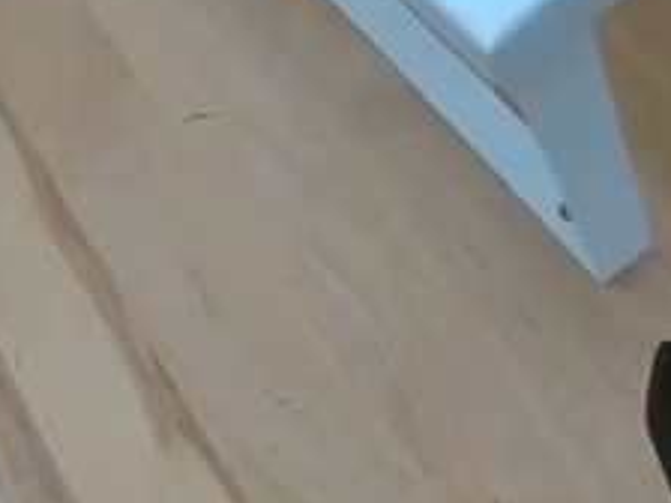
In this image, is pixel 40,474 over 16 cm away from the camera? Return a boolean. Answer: True
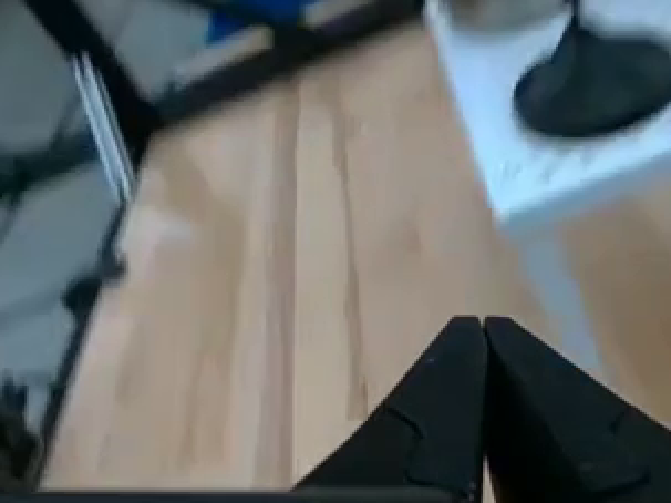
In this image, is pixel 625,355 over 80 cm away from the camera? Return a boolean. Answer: False
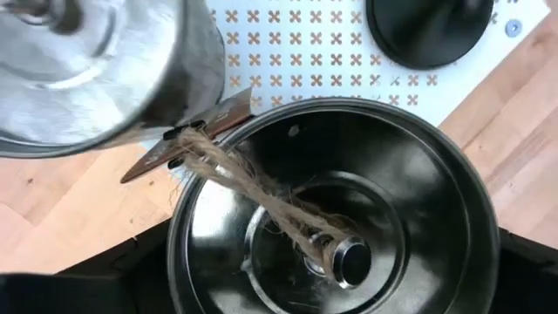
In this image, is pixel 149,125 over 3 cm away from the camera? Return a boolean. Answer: True
